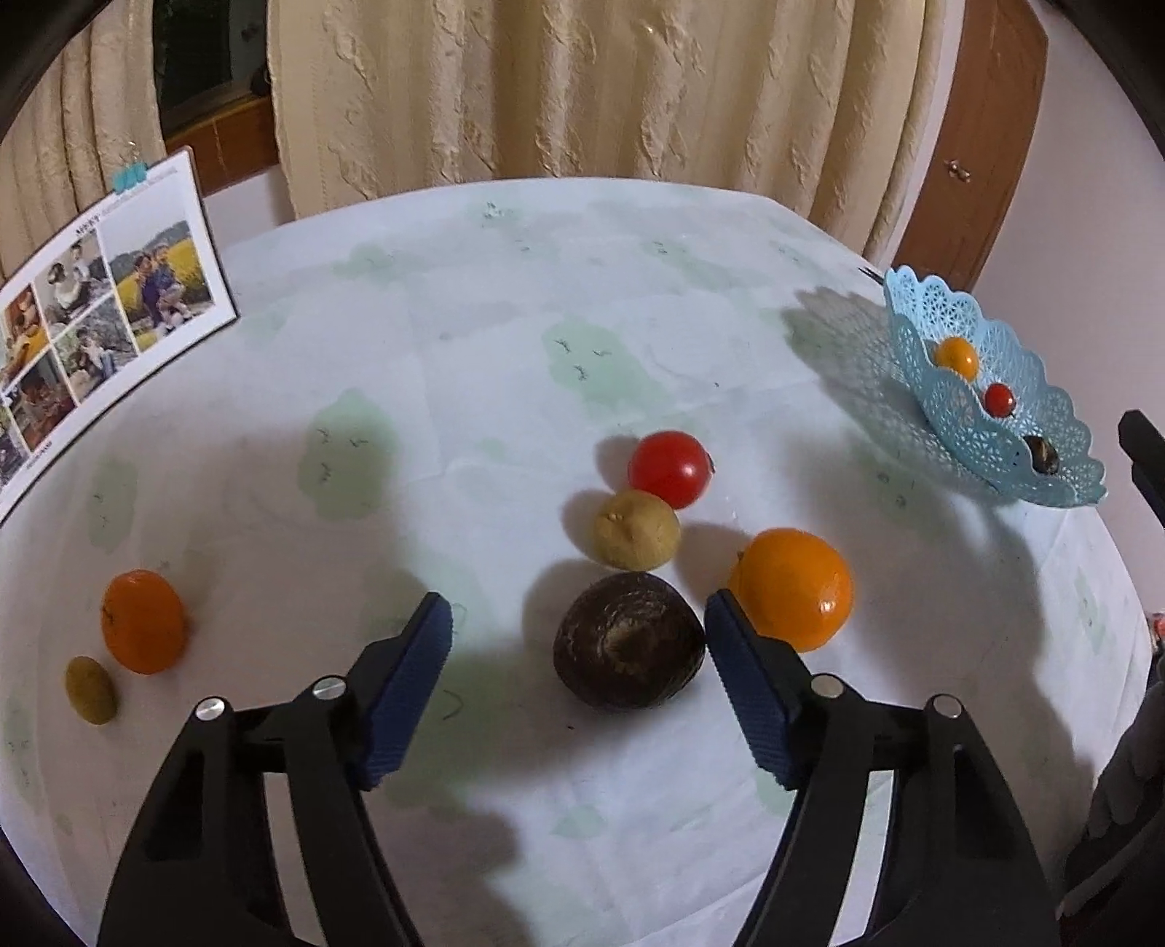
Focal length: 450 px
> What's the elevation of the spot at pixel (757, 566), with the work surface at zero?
1.0 inches
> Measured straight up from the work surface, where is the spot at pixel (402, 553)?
0.0 inches
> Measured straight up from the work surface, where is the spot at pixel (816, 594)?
1.2 inches
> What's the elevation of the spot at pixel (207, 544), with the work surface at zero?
0.0 inches
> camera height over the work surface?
5.3 inches
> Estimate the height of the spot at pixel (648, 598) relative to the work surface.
0.9 inches
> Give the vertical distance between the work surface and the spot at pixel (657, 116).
2.9 inches
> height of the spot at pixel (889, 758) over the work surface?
2.5 inches
